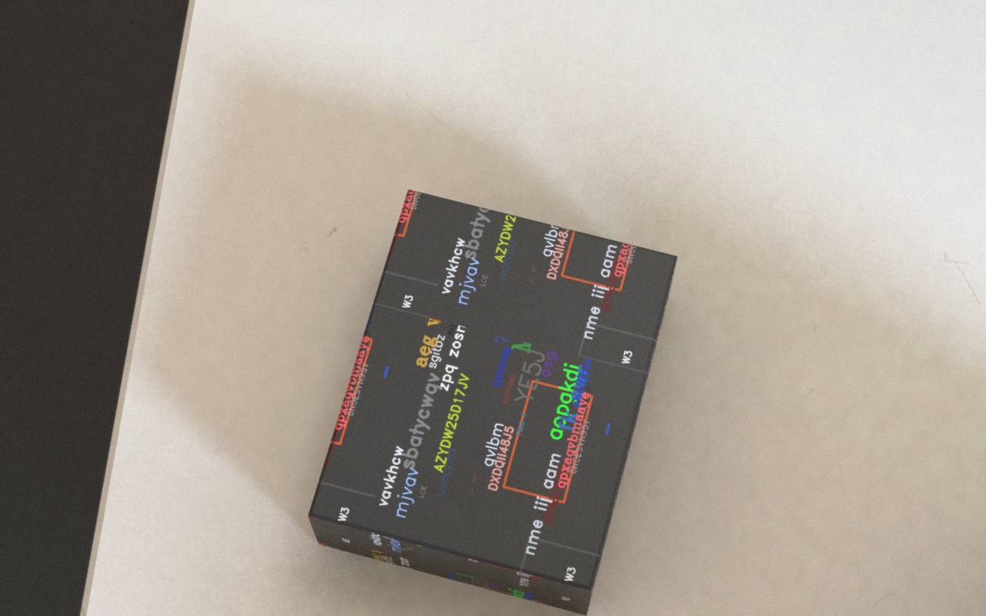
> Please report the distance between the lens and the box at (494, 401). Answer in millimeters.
About 484 mm.
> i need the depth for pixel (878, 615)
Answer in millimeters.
About 498 mm.
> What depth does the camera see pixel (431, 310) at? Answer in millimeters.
About 492 mm.
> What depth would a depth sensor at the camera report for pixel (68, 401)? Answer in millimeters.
About 1507 mm.
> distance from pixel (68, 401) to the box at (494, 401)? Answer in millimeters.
About 1068 mm.
